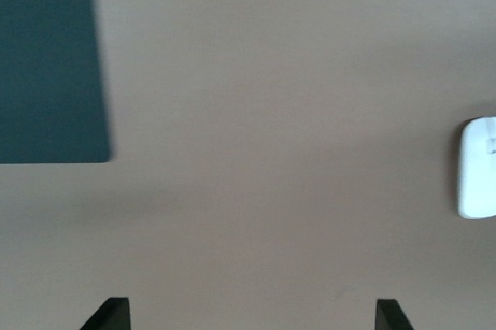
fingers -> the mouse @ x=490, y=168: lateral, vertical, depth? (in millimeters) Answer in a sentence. Move the gripper 226 millimeters right, 35 millimeters up and 266 millimeters forward.
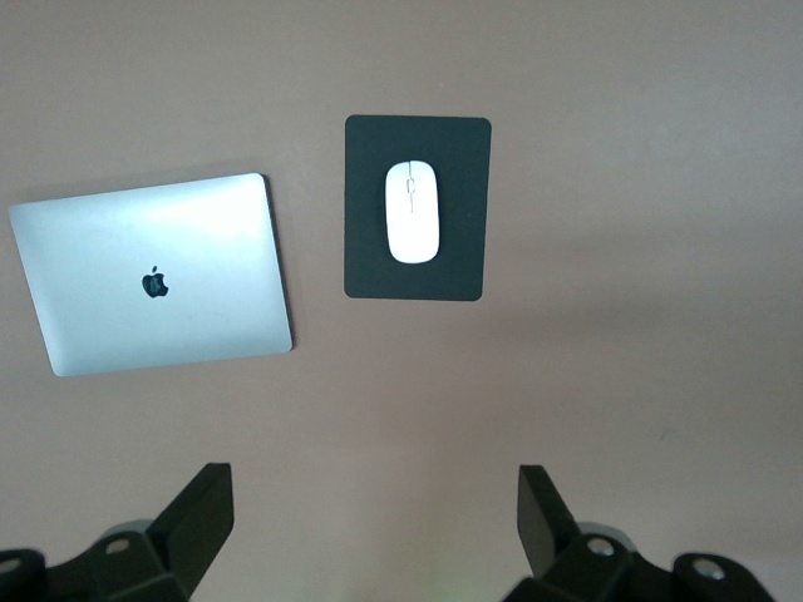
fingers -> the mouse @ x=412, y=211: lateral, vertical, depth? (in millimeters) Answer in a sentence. Move the gripper 17 millimeters right, 134 millimeters up and 386 millimeters forward.
